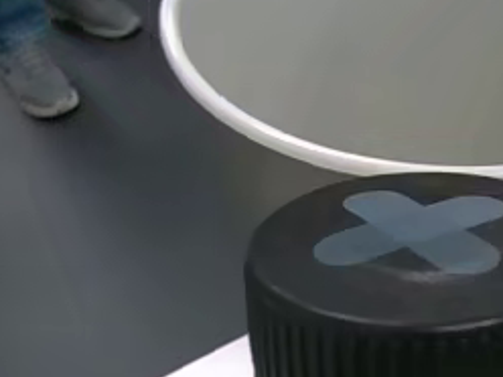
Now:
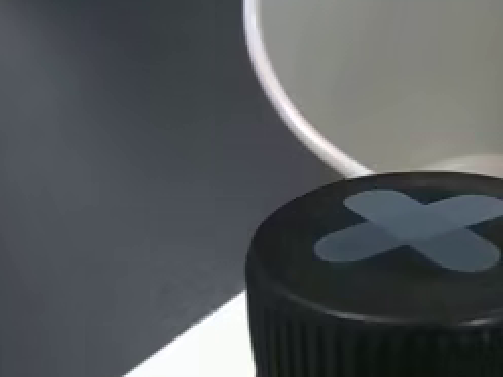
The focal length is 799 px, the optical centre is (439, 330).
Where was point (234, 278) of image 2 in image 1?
out of view
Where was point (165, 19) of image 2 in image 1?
[194, 193]
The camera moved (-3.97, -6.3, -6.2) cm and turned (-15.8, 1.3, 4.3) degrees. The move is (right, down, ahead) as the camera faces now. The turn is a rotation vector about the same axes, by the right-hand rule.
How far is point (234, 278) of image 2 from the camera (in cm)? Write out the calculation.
Same point in image 1: out of view, so can't triangulate
Estimated depth ≈ 131.8 cm
